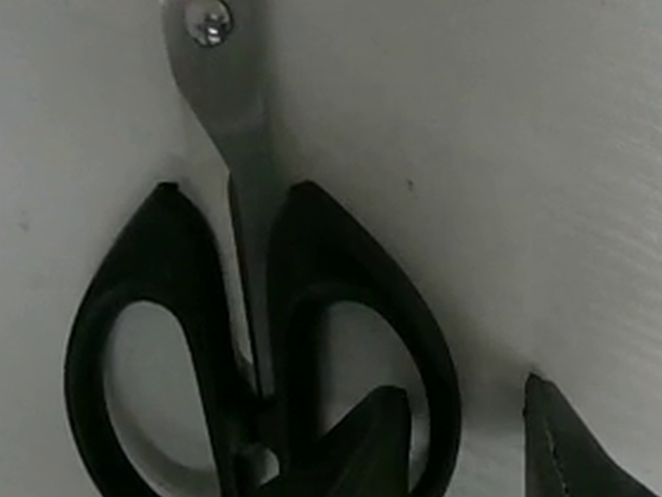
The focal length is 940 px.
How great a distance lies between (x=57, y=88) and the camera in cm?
15.0

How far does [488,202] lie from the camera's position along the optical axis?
13.7cm

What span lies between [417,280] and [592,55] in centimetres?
4.3

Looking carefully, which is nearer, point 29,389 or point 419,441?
point 419,441

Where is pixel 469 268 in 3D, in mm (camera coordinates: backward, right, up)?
(-141, 21, -3)

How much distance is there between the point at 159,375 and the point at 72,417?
1.5 cm

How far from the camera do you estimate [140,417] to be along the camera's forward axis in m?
0.166

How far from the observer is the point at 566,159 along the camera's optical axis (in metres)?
0.132

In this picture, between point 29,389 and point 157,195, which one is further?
point 29,389

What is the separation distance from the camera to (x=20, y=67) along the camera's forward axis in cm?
15.1

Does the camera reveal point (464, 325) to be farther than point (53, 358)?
No

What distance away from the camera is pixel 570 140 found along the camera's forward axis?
131 mm

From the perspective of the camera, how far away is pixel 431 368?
0.142 metres

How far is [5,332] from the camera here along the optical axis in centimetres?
16.8

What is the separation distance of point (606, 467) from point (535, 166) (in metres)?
0.049

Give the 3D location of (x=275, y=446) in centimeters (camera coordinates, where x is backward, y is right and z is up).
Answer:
(-15.4, -0.8, -3.2)

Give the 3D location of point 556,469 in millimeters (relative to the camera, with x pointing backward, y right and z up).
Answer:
(-100, 25, -25)

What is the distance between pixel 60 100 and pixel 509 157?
0.068m

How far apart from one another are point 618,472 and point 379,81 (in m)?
0.066

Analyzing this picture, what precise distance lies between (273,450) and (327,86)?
0.194 ft

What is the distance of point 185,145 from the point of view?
0.484 ft
